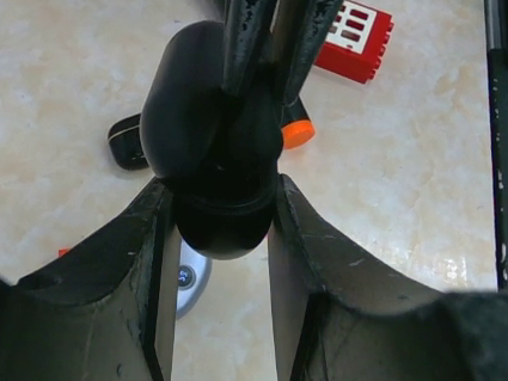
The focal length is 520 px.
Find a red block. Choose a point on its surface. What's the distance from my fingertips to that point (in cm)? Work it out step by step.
Where the fingertips would meet: at (222, 188), depth ≈ 14.9 cm
Red block: at (353, 49), depth ≈ 45.7 cm
Ahead = object depth - fingertip depth = 45.7 - 14.9 = 30.8 cm
Right of the fingertips ≈ 11.6 cm
Down from the fingertips ≈ -8.2 cm
Total distance = √(ahead² + right² + down²) = √(30.8² + 11.6² + (-8.2)²) = 33.9 cm
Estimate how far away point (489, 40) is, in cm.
51.8
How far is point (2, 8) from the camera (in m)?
0.498
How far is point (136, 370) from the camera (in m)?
0.071
